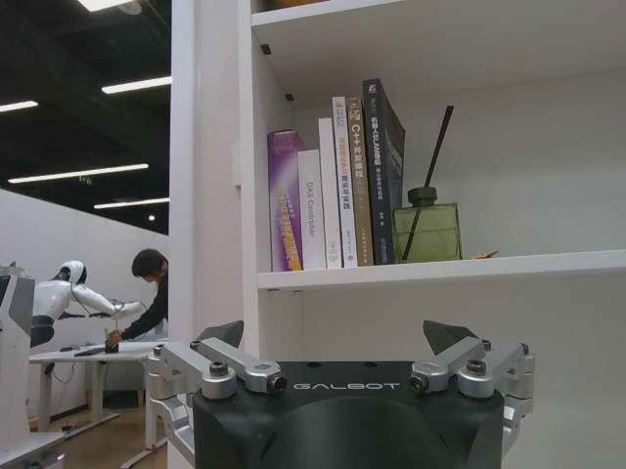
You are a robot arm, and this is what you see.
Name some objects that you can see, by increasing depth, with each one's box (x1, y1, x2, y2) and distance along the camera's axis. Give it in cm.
white shelf: [257, 250, 626, 290], 39.3 cm
white book: [318, 118, 341, 269], 50.1 cm
white book: [333, 97, 358, 268], 50.8 cm
brown book: [347, 97, 374, 267], 51.0 cm
black book: [363, 79, 405, 265], 51.4 cm
white book: [297, 149, 327, 270], 52.6 cm
purple book: [268, 130, 303, 272], 53.6 cm
green glass bottle: [393, 187, 462, 263], 53.7 cm
white shelf: [251, 0, 626, 108], 56.3 cm
black stick: [402, 105, 454, 260], 57.5 cm
white humanoid robot: [31, 260, 146, 347], 247.9 cm
white table: [29, 341, 166, 469], 288.4 cm
ceiling light: [102, 76, 172, 94], 426.3 cm

